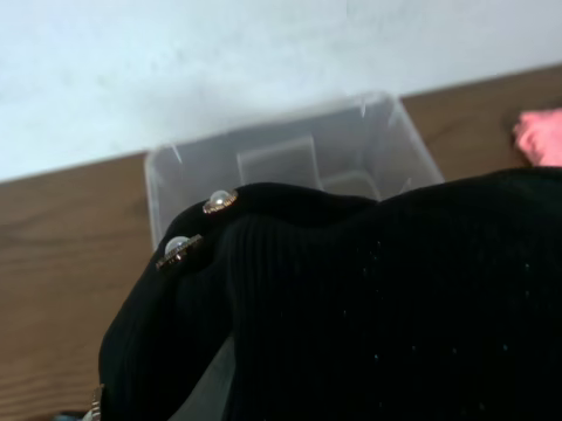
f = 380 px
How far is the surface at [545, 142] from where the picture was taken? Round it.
It's roughly 19 in from the lens.
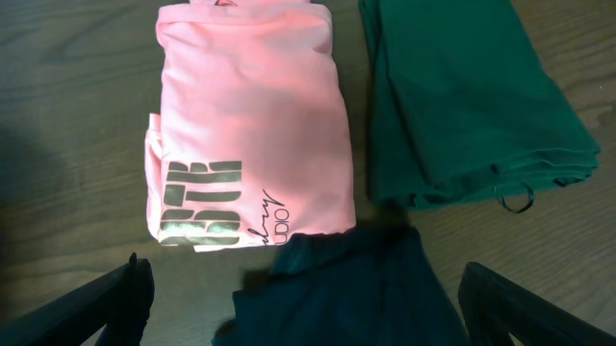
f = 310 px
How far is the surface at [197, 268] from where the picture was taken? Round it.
It's roughly 11 in from the lens.
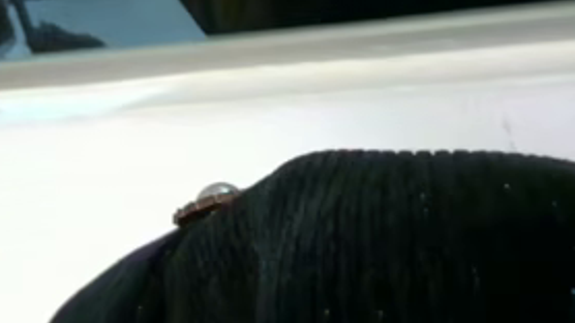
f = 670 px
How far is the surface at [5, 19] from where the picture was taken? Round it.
It's roughly 20 in from the lens.
